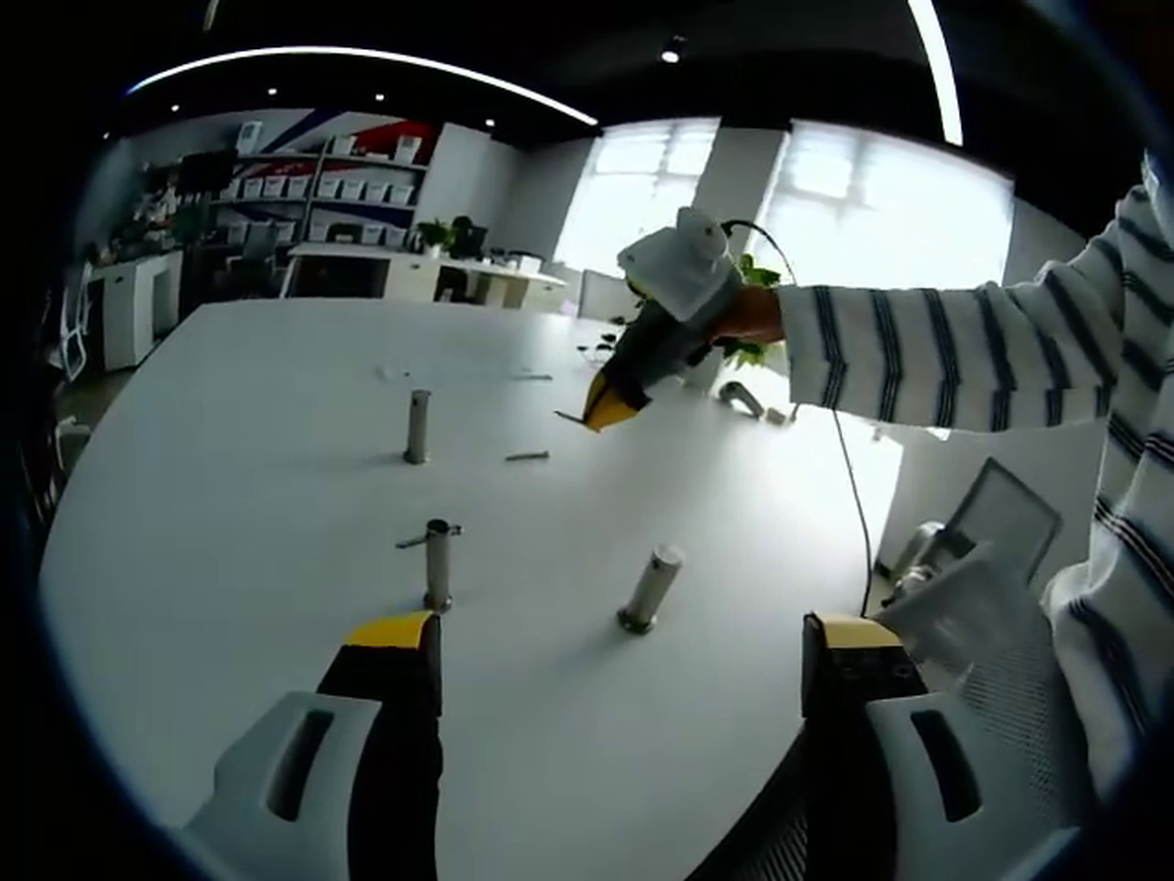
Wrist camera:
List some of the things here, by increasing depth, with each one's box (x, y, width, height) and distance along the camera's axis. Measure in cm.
- metal cylinder: [424, 519, 29, 94]; 18.0 cm
- metal cylinder: [616, 545, 68, 88]; 23.8 cm
- metal cylinder: [404, 389, 27, 75]; 31.6 cm
- white desk: [281, 242, 284, 66]; 231.7 cm
- green potted plant: [416, 218, 39, 39]; 262.4 cm
- white storage bin: [394, 136, 28, 27]; 323.8 cm
- white storage bin: [387, 184, 28, 22]; 354.0 cm

